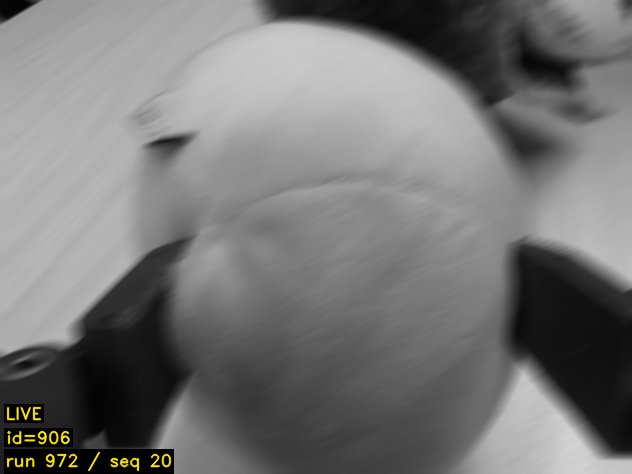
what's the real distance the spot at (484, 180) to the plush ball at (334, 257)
I get 0.034 m.
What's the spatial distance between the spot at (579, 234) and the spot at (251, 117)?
Looks like 0.167 m.
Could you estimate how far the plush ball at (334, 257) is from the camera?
It's roughly 0.071 m from the lens.
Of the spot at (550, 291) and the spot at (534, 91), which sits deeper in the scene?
the spot at (534, 91)
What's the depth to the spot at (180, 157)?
Maybe 0.083 m.
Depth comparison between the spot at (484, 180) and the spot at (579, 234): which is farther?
The spot at (579, 234), it's more distant.
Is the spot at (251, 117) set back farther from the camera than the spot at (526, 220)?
No
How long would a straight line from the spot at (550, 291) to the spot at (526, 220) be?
~0.025 m
